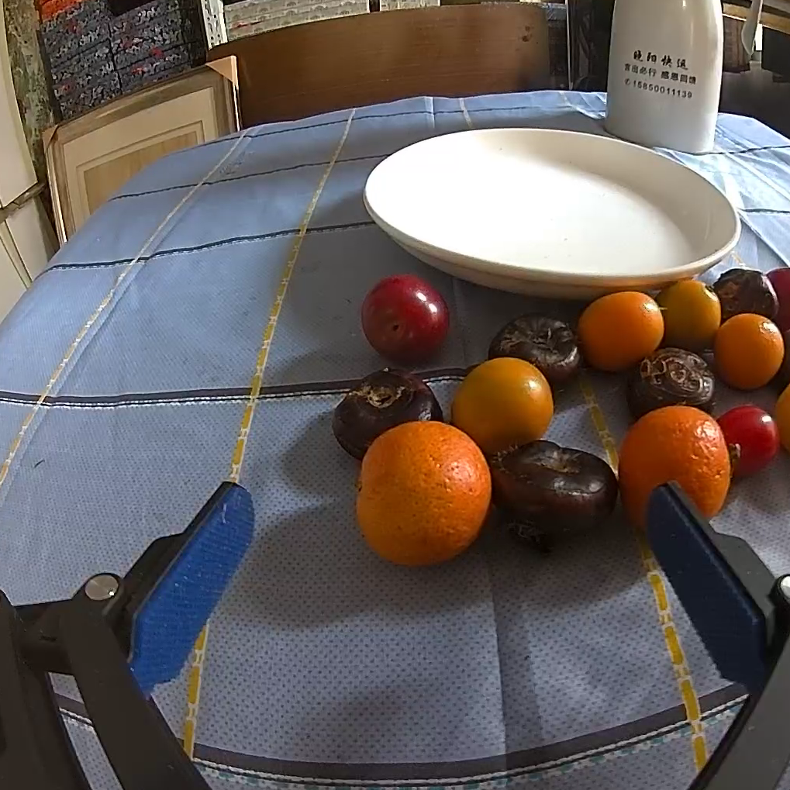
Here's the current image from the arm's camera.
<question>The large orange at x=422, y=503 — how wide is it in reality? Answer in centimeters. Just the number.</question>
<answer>3.9</answer>
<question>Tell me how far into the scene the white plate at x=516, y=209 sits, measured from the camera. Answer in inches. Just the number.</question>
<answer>13.2</answer>
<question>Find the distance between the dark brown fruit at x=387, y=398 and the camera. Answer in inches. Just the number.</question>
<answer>7.5</answer>
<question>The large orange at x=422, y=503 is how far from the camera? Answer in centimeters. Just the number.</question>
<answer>13.0</answer>
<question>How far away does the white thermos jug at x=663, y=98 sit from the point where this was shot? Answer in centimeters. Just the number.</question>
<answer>43.3</answer>
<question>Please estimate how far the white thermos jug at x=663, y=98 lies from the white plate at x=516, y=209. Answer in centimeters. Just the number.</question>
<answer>27.6</answer>
